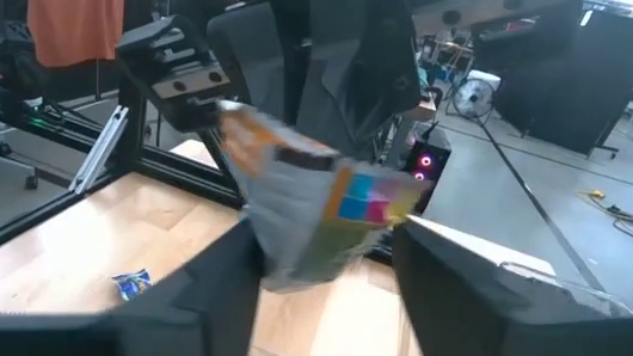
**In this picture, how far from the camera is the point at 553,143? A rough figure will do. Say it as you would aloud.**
Four hundred sixty centimetres

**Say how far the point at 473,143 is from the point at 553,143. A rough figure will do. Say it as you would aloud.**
One hundred ten centimetres

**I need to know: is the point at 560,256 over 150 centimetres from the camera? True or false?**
True

